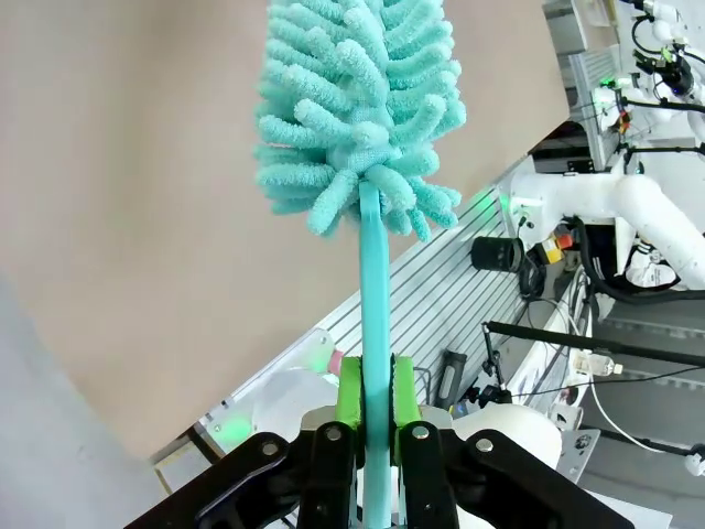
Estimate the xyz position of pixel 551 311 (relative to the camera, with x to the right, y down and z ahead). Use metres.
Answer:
(0.587, 0.121, 1.084)

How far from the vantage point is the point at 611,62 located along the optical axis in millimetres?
1917

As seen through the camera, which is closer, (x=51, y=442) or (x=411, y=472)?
(x=411, y=472)

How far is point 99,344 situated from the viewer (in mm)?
299

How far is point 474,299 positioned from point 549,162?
141.8cm

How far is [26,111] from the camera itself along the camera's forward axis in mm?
232

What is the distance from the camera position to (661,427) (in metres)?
1.992

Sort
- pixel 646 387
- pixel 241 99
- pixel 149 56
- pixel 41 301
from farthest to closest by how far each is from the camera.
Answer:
pixel 646 387 → pixel 241 99 → pixel 149 56 → pixel 41 301

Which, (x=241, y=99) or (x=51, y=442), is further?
(x=51, y=442)

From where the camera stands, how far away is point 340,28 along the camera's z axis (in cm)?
11.7

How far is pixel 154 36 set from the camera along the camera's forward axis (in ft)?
0.965

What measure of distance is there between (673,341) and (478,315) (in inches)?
114.91

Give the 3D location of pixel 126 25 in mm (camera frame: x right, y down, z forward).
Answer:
(-207, -222, 273)

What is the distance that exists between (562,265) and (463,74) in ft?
2.637

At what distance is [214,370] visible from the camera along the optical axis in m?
0.377

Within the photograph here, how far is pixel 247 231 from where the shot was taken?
0.388 m

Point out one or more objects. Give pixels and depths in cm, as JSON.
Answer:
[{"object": "fluffy teal chenille duster", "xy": [353, 111], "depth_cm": 12.3}]

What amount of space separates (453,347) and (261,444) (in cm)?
83.8
